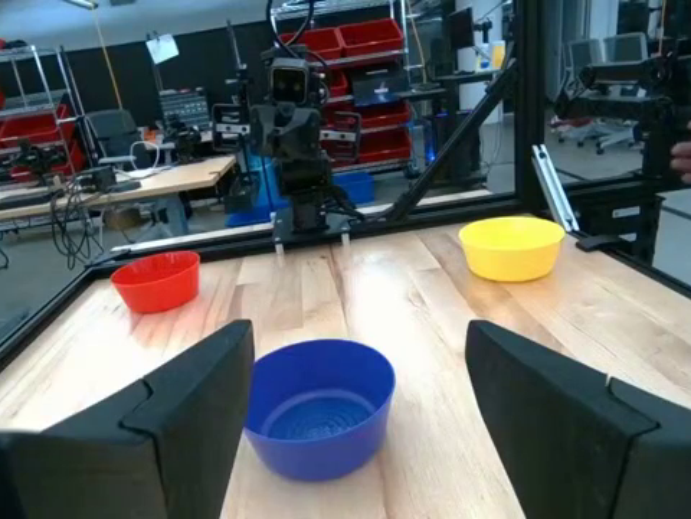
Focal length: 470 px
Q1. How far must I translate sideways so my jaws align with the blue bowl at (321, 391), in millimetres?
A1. About 10 millimetres left, I think.

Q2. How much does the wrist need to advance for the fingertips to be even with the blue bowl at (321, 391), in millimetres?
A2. About 232 millimetres, forward only.

